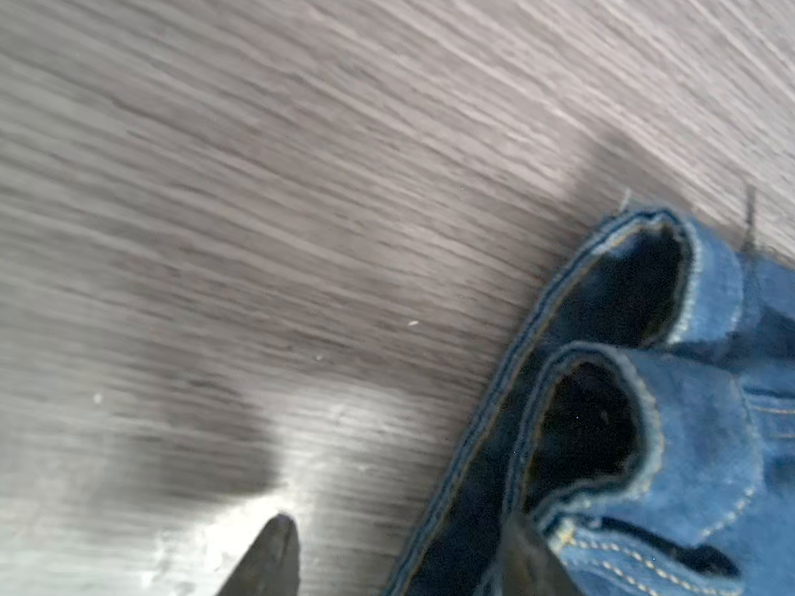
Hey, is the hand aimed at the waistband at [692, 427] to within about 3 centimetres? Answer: no
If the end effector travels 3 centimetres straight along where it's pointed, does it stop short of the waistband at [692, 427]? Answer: no
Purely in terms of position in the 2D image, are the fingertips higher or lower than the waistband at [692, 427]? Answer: lower
